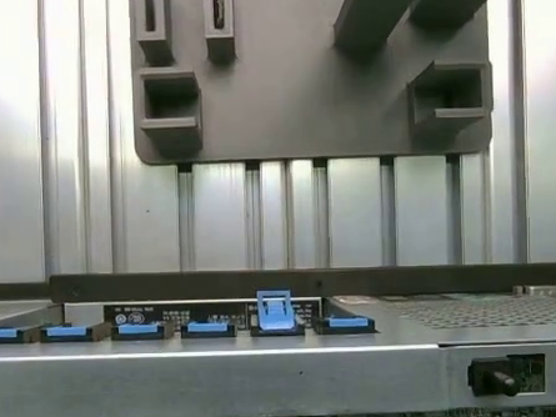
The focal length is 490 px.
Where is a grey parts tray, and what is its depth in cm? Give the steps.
Location: (276, 54)
Opposite edges: (133, 61), (487, 61)
Apparent size = 487 - 133 = 354 px
Physical size ~ 19.1 cm
Depth = focal length * physical size / apparent size = 490 * 19.1 / 354 = 26.4 cm
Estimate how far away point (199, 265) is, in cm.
28.8
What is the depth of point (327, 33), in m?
0.28
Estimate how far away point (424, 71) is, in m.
0.26
